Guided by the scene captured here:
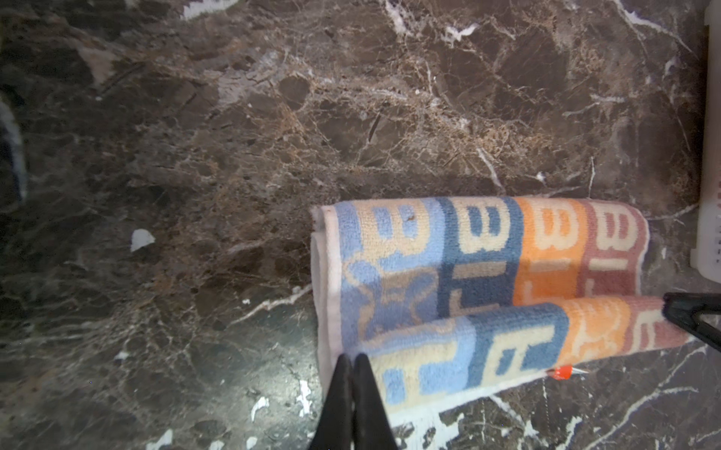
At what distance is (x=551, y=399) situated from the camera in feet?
0.706

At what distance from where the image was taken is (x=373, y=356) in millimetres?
101

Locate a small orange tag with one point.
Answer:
(562, 373)

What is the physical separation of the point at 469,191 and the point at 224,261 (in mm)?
161

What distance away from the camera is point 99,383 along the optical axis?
4.59 inches

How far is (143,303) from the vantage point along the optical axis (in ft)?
0.396

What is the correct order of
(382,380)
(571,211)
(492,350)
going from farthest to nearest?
(571,211), (492,350), (382,380)

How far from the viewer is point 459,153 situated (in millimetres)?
174

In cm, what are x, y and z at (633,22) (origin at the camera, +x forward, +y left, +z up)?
(22.7, -25.4, 17.0)

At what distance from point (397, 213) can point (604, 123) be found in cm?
23.0

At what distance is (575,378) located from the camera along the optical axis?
0.736 ft

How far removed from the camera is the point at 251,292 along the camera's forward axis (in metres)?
0.136

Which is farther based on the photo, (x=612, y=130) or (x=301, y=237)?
(x=612, y=130)

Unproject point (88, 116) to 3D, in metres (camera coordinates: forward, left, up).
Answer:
(0.111, 0.116, 0.045)

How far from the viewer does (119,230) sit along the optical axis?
0.382 ft

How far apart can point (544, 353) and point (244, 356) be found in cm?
16.3

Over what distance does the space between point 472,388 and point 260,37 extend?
0.198 metres

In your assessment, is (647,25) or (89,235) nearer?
(89,235)
